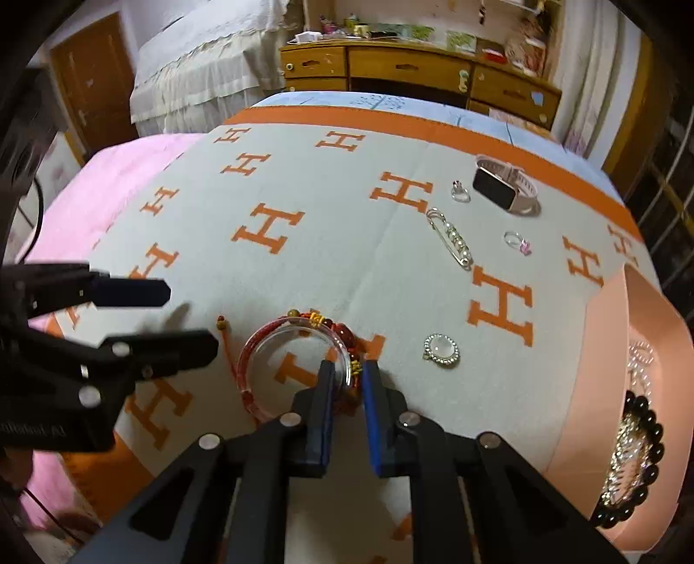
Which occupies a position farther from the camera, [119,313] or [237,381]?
[119,313]

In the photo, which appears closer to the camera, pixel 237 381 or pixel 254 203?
pixel 237 381

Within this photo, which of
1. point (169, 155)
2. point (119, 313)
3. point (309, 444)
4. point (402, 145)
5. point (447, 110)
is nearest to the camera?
point (309, 444)

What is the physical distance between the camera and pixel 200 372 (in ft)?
0.439

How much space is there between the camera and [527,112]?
62.3 cm

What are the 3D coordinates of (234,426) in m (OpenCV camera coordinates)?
(-0.059, 0.067, 0.118)

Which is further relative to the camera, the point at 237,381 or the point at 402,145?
the point at 402,145

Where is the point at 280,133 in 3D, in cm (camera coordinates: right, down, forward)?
(-8.6, -21.0, 28.4)

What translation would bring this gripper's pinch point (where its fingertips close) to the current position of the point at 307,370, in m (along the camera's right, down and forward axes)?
(-0.022, 0.001, 0.004)

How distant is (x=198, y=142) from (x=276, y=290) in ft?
1.097

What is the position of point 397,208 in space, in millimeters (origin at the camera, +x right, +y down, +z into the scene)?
(38, -68, 192)

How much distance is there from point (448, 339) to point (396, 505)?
0.091 meters

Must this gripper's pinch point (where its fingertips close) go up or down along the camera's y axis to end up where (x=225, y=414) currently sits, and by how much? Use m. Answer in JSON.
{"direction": "down", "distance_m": 0.025}

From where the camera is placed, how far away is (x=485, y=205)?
19.3 centimetres

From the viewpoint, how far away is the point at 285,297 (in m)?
0.157

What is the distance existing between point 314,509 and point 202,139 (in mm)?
463

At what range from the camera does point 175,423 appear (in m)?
0.118

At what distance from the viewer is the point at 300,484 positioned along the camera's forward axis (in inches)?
4.03

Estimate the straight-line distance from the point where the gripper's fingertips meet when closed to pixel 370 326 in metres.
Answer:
0.028

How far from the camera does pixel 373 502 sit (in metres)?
0.097

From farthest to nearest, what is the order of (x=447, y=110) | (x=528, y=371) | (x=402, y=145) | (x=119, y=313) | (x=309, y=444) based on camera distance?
(x=447, y=110), (x=402, y=145), (x=119, y=313), (x=528, y=371), (x=309, y=444)

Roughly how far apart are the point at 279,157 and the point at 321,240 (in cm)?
14.1

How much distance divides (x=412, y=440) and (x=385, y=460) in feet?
0.035

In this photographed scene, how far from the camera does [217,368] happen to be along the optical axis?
0.443ft

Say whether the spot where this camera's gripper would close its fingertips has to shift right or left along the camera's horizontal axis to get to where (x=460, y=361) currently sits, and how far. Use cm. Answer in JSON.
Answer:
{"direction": "right", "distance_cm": 5.9}

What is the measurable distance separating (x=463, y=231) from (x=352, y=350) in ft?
0.395

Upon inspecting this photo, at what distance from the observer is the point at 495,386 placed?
121 millimetres
